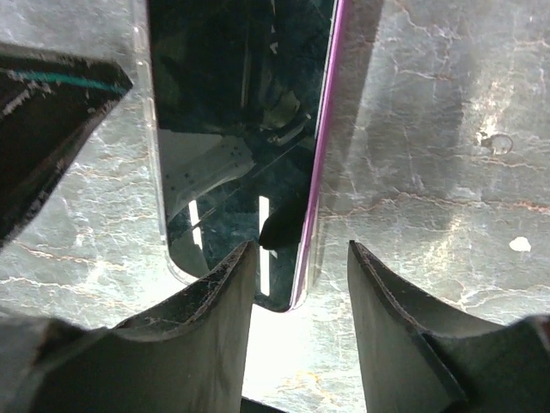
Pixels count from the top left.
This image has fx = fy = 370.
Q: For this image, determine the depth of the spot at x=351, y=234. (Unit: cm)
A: 15.8 cm
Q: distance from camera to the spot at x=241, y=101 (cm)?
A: 14.5 cm
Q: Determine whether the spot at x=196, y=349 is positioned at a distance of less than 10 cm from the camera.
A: yes
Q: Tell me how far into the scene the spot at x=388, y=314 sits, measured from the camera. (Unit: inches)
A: 3.0 in
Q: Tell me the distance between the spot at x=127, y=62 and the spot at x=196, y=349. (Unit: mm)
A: 140 mm
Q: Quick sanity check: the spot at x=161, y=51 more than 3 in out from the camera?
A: yes
